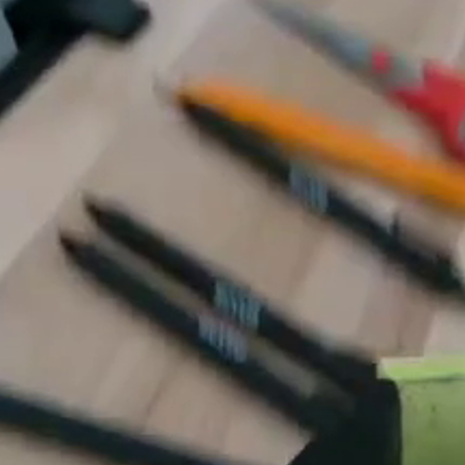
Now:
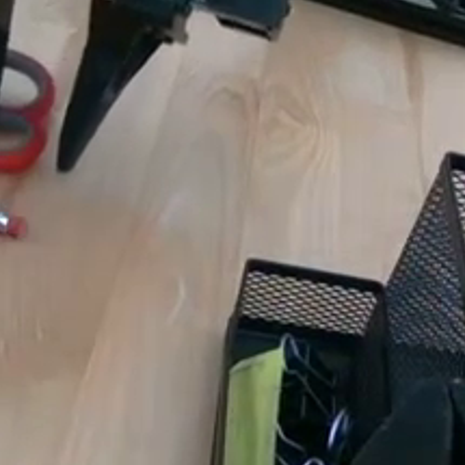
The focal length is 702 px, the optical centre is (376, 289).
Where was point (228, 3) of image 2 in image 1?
moved
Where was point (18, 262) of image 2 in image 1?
out of view
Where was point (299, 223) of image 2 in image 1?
out of view
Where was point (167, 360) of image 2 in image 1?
out of view
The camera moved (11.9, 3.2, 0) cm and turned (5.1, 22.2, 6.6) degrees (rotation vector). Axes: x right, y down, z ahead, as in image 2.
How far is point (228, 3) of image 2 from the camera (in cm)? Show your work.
Match in image 1: it moved, so can't triangulate
Depth ≈ 26.8 cm
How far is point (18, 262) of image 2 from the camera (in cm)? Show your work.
Match in image 1: out of view, so can't triangulate
Depth ≈ 26.0 cm
